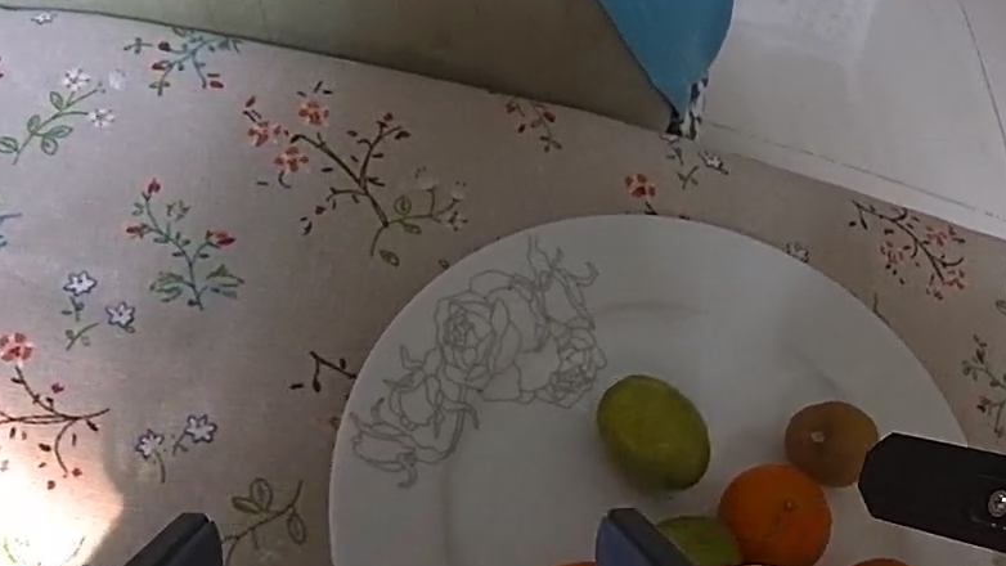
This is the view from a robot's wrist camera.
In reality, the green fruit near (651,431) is 4 cm wide.
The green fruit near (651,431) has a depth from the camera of 26 cm.
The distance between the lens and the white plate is 27 cm.
